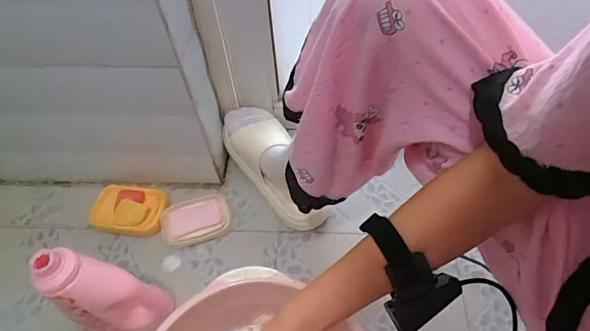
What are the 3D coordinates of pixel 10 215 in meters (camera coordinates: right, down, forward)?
(-0.541, 0.096, 0.770)

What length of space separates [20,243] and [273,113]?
1.746 ft

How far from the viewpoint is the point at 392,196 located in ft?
2.469

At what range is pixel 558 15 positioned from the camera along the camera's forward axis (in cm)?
60.3

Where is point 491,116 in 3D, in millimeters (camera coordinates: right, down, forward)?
(149, -37, 304)

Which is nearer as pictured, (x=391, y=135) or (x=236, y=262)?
(x=391, y=135)

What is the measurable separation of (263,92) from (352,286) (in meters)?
0.503

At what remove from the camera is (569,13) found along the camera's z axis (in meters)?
0.600

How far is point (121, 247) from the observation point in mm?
736

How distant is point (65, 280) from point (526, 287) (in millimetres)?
523

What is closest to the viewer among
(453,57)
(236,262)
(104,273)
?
(453,57)

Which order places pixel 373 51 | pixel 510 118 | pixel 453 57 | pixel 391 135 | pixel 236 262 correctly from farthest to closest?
pixel 236 262 > pixel 391 135 > pixel 373 51 > pixel 453 57 > pixel 510 118

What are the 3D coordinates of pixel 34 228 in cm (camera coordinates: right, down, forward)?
(-49.2, 11.9, 76.4)

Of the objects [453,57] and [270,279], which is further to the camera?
[270,279]

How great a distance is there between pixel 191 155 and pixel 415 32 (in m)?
0.506

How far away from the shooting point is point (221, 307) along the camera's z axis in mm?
561

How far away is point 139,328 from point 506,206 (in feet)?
1.757

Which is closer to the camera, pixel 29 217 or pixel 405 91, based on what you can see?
pixel 405 91

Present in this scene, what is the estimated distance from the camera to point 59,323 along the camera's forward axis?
671 mm

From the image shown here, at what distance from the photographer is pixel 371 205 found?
751 mm

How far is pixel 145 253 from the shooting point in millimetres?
720

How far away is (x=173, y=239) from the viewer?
717mm

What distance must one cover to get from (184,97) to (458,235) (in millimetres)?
441
